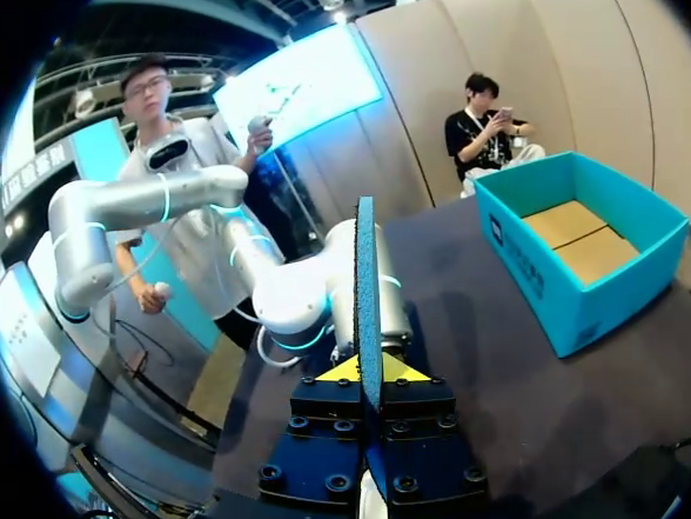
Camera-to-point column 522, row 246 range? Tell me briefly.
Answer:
About 297 mm.
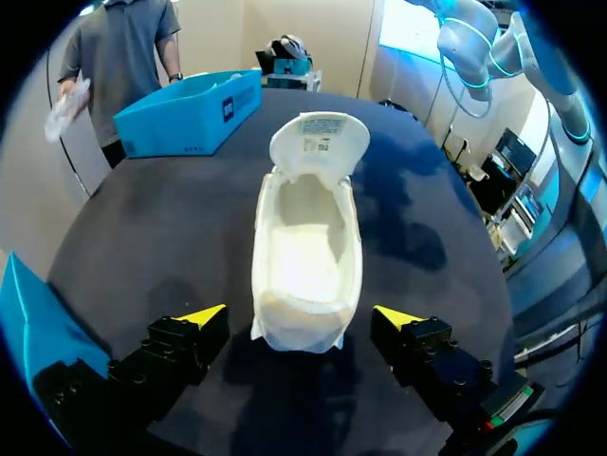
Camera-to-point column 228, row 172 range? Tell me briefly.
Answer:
About 341 mm.
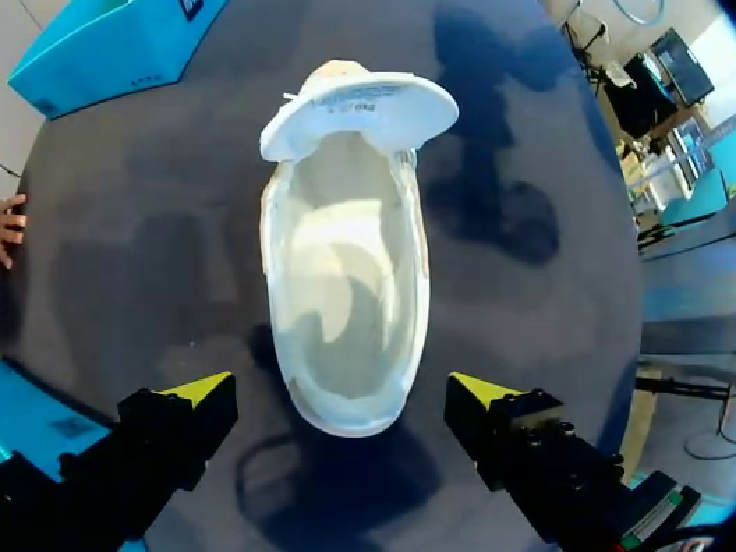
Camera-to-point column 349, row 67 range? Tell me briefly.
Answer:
About 201 mm.
